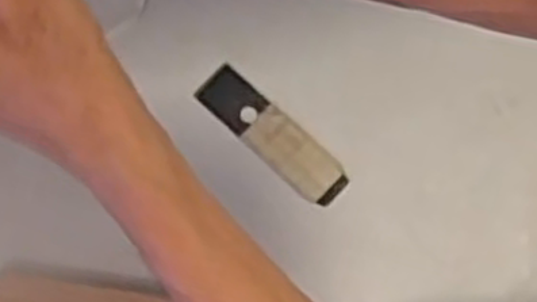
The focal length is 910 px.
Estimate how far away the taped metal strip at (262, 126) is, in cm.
93.0
